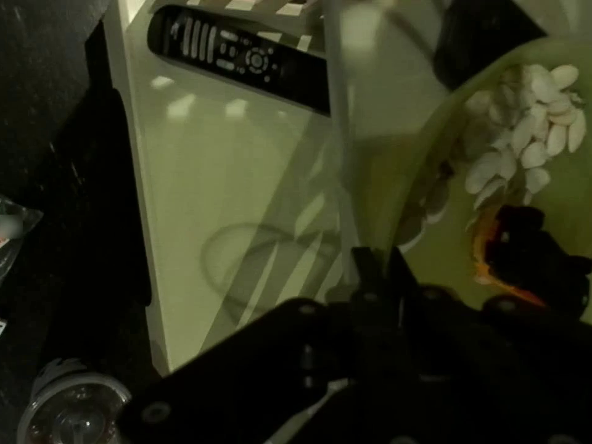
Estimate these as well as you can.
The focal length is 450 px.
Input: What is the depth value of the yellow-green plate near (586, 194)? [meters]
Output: About 0.215 meters
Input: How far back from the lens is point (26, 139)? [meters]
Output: About 0.496 meters
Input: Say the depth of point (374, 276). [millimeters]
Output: About 141 millimeters
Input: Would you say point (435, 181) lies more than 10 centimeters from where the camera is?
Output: Yes
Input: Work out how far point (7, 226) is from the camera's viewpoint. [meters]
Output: About 0.486 meters
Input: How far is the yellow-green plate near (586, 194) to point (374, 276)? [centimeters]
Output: About 14.0 centimeters
